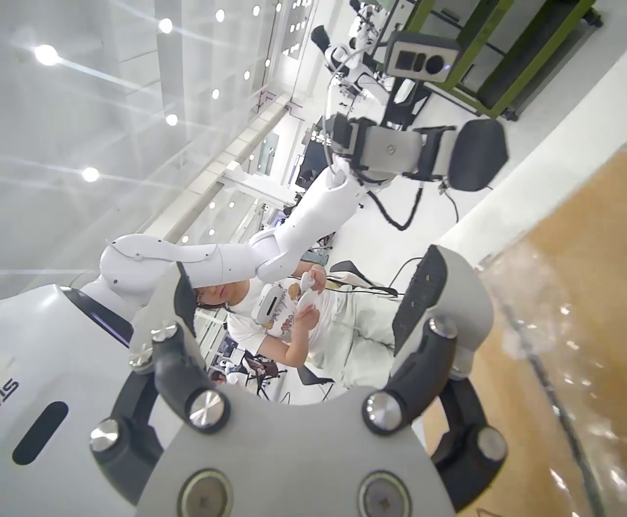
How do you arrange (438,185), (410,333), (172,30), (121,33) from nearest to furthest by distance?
(410,333), (438,185), (121,33), (172,30)

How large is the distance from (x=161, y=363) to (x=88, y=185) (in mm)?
4568

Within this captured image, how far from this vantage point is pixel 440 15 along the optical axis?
1.056 meters

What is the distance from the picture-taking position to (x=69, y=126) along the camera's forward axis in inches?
109.75

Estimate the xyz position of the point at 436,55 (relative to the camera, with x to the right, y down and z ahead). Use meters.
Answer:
(0.126, -0.188, 0.215)

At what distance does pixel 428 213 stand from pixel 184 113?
4.834m

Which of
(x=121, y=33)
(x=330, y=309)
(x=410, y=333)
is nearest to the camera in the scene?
(x=410, y=333)

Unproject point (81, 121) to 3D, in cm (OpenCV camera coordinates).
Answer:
(-303.0, -169.5, 290.8)

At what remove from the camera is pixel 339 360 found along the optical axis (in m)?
0.812

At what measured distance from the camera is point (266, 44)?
5335 mm

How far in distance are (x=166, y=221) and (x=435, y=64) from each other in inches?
192.67

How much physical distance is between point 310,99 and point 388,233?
482.8cm

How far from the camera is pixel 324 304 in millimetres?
897

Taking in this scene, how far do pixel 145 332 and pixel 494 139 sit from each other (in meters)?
0.258

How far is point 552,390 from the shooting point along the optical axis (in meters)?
0.113

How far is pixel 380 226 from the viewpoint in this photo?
243.9cm

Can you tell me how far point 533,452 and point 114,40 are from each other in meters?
4.831

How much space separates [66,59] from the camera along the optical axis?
8.050ft

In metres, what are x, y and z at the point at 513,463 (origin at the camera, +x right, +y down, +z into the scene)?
(0.117, 0.123, 0.116)

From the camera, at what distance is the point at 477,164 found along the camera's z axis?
0.609ft

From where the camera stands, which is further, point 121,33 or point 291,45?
point 291,45

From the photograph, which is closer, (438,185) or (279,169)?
(438,185)

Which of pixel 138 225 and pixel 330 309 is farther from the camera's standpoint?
pixel 138 225
